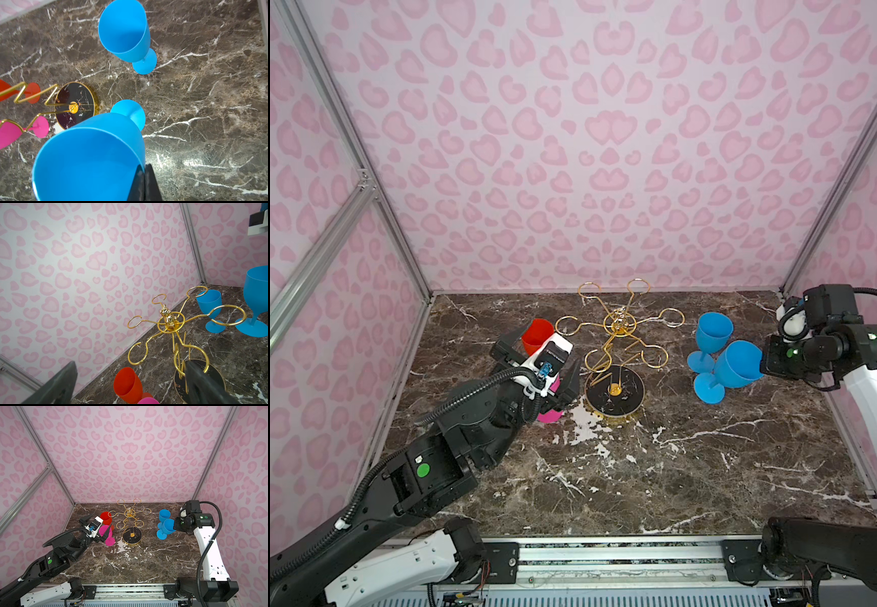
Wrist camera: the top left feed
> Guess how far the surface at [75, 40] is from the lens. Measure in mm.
approx. 433 mm
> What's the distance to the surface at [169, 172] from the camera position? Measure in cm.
approx. 32.6 cm
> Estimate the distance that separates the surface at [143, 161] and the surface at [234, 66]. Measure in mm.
approx. 337 mm
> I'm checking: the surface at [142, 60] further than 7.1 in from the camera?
yep
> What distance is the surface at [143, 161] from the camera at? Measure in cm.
approx. 8.7 cm
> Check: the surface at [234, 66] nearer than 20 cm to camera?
nope
